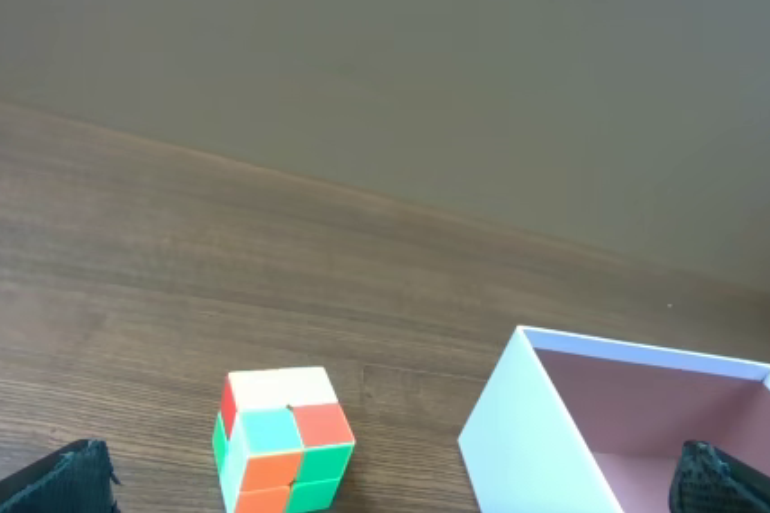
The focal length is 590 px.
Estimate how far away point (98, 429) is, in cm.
28.2
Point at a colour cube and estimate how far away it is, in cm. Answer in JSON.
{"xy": [283, 438], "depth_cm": 25.2}
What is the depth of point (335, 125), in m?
0.588
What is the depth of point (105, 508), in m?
0.094
